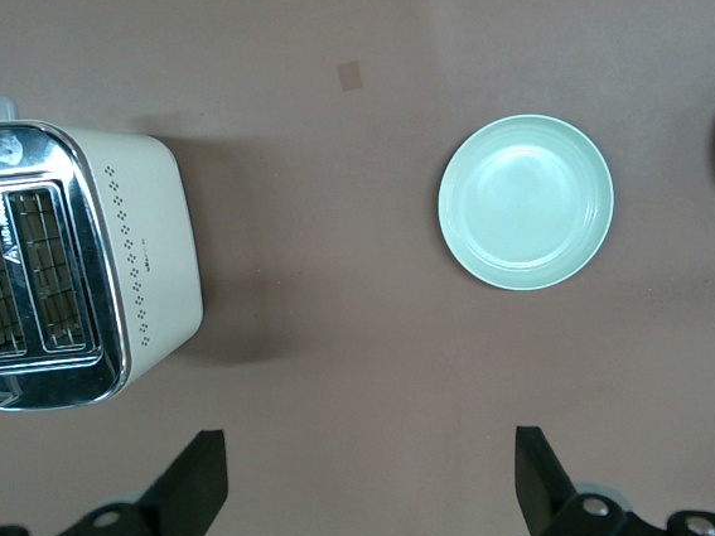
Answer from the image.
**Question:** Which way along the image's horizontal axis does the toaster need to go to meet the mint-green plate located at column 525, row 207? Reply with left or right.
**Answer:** Right.

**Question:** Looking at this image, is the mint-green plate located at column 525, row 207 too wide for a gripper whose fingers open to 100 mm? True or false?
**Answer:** True.

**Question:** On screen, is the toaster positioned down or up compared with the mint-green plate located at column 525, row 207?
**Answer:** Down.

